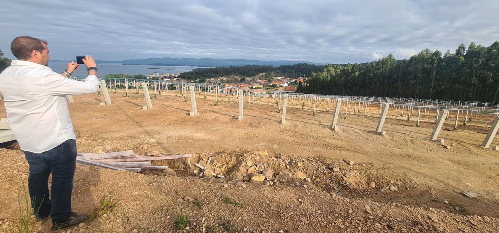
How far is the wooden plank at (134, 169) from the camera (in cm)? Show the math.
Endpoints: (125, 169), (141, 170)
Actual span ~ 33.3 cm
Apparent span = sqrt((141 - 125)**2 + (170 - 169)**2) = 16 px
Focal length ~ 230 px
Depth = focal length * actual span / apparent span = 230 * 33.3 / 16 = 478.7 cm
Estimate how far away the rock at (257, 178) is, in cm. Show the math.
Endpoints: (250, 178), (265, 178)
Actual span ~ 33.1 cm
Apparent span = 265 - 250 = 15 px
Depth = focal length * actual span / apparent span = 230 * 33.1 / 15 = 507.5 cm
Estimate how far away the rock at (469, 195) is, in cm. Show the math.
Endpoints: (461, 192), (477, 196)
Actual span ~ 35.3 cm
Apparent span = sqrt((477 - 461)**2 + (196 - 192)**2) = 16 px
Depth = focal length * actual span / apparent span = 230 * 35.3 / 16 = 507.4 cm
